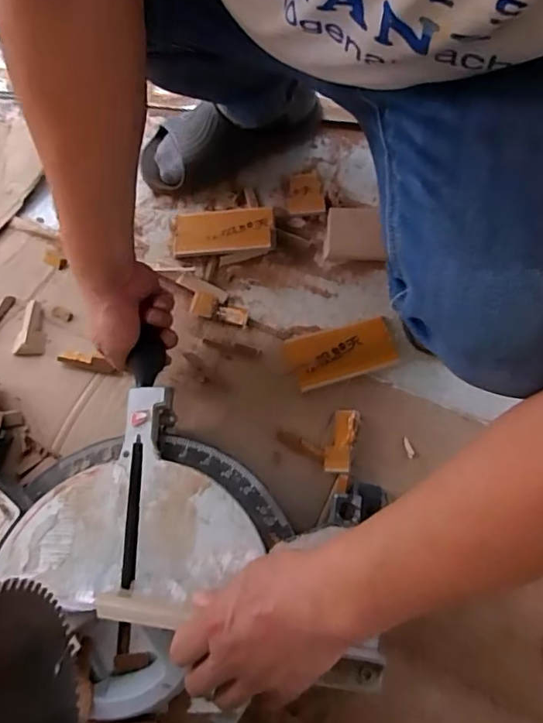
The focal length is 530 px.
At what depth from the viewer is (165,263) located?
0.707 m

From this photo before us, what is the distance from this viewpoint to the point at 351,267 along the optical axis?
2.276 ft

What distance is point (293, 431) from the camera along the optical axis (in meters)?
0.611

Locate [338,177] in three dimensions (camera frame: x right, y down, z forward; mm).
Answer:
(97, -265, 743)

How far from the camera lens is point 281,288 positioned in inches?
27.02

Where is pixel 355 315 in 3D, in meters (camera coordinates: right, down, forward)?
(0.108, -0.060, 0.665)

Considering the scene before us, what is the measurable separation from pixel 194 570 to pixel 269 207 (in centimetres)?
47.2

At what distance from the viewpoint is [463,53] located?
27.8cm

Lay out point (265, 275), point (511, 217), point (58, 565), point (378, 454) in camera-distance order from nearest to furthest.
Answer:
point (511, 217) → point (58, 565) → point (378, 454) → point (265, 275)

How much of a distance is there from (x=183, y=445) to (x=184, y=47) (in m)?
0.430

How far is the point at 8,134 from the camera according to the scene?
792 mm

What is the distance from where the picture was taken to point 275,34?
0.352 m

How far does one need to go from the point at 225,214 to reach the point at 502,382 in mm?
526

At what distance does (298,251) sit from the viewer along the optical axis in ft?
2.301

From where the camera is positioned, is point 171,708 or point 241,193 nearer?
point 171,708

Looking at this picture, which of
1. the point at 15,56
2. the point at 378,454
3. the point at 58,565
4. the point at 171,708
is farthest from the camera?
the point at 378,454

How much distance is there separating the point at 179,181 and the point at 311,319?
26.6 cm

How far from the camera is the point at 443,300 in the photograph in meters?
0.258

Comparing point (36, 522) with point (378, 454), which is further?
point (378, 454)

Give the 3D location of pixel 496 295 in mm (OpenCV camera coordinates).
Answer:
(105, -31, 239)

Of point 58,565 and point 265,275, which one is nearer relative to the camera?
point 58,565

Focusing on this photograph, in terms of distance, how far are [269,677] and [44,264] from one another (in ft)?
1.874

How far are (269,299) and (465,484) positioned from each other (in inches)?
17.02
